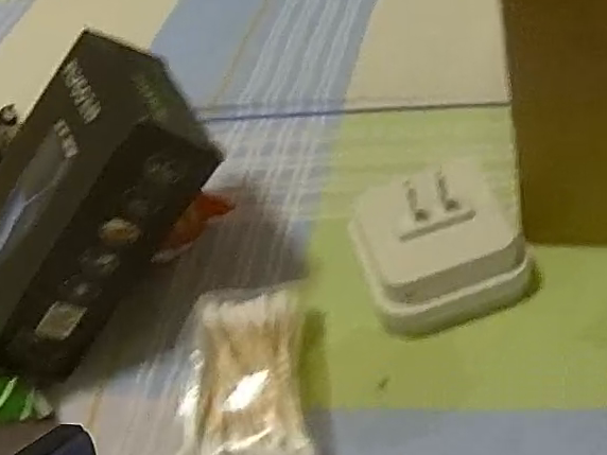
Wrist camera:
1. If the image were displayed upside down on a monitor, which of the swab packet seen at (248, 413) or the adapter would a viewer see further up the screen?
the swab packet
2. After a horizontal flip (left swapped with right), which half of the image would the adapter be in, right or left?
left
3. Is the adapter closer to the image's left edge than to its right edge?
no
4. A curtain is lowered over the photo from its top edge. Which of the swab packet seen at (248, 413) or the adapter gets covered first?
the adapter
